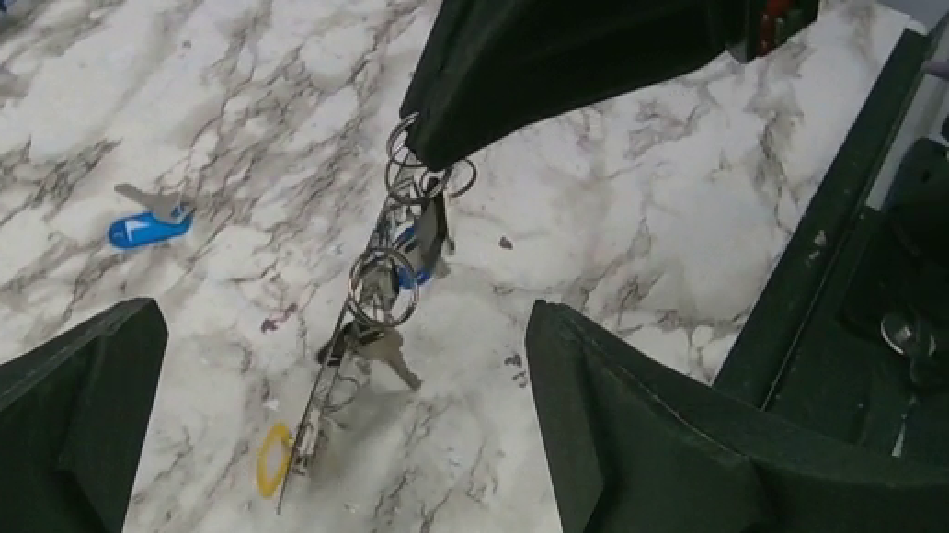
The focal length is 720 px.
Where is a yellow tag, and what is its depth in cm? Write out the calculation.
Location: (278, 432)
Edge pixels: (264, 495), (282, 423)
Size in the image = sqrt((282 - 264)^2 + (495 - 423)^2) = 74 px
Physical size: about 3.5 cm
Distance = focal length * physical size / size in the image = 720 * 3.5 / 74 = 34.1 cm
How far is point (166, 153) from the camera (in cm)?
46.6
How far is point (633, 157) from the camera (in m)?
0.496
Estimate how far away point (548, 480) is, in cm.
35.8
